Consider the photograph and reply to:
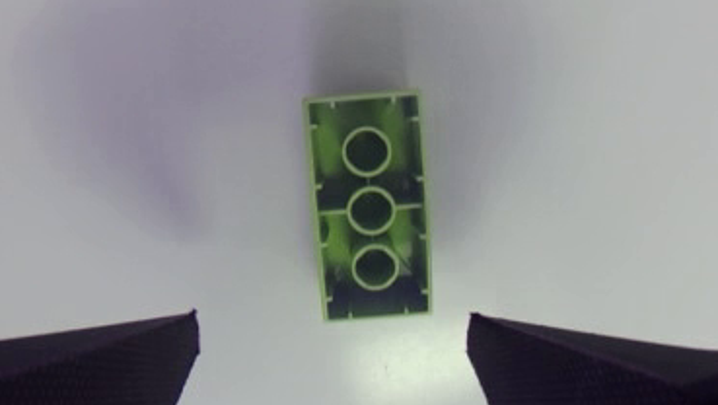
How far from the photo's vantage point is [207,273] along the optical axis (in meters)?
0.144

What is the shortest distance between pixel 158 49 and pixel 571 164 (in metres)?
0.144

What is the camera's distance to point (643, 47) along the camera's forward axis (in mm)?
133

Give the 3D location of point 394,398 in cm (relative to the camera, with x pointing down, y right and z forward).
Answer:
(7.2, 1.4, 15.3)

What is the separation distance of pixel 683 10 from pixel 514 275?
0.423 feet

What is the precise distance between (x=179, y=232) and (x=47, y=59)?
86 mm

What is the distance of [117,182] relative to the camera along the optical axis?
0.138 metres

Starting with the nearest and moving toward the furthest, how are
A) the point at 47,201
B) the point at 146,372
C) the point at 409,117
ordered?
the point at 146,372 → the point at 409,117 → the point at 47,201

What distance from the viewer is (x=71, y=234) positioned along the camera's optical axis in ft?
0.462

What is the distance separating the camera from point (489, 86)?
135 millimetres

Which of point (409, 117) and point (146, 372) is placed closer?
point (146, 372)

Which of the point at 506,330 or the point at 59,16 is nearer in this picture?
the point at 506,330

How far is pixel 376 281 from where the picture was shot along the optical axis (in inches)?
4.84

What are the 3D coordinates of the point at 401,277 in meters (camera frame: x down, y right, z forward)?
(0.022, 0.012, 0.127)

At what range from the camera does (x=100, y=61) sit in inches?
5.14

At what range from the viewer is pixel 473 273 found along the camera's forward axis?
14.5 cm

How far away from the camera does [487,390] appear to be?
0.338 ft

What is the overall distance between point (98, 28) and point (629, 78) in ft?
0.625

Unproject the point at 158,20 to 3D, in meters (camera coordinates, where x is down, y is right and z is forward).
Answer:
(-0.062, -0.066, 0.129)

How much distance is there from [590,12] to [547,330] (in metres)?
0.112

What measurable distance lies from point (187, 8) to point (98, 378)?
117 millimetres

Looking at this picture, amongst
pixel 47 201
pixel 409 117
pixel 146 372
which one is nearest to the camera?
pixel 146 372
